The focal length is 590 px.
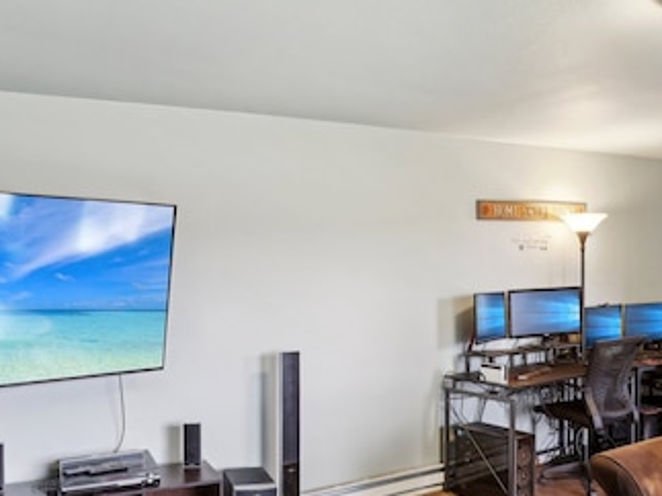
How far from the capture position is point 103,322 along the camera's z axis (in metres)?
2.55

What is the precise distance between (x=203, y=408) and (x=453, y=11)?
2.23m

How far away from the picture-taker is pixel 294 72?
104 inches

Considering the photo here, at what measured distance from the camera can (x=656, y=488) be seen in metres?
2.13

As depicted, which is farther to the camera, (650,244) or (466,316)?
(650,244)

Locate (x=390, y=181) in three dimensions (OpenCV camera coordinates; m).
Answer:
(0.36, -0.42, 3.81)

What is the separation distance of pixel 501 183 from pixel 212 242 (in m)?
2.22

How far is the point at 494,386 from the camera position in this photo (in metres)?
3.69

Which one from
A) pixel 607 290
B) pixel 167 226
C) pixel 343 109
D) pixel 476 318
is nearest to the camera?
pixel 167 226

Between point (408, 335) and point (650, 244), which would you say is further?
point (650, 244)

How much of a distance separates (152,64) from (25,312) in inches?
46.2

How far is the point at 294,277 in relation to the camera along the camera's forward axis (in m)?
3.42

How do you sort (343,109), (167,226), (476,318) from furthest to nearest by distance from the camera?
1. (476,318)
2. (343,109)
3. (167,226)

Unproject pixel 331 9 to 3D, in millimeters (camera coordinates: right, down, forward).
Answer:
(-10, -814, 2041)

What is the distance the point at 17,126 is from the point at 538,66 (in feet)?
7.90

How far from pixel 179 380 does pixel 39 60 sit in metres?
1.66

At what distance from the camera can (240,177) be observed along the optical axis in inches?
128

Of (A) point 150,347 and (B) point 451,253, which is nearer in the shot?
(A) point 150,347

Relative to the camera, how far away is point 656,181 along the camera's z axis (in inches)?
209

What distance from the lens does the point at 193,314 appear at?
3.08 m

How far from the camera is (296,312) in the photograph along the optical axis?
3421mm

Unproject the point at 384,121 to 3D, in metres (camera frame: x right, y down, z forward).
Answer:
(0.30, -0.76, 3.62)

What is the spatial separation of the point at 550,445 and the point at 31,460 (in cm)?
356
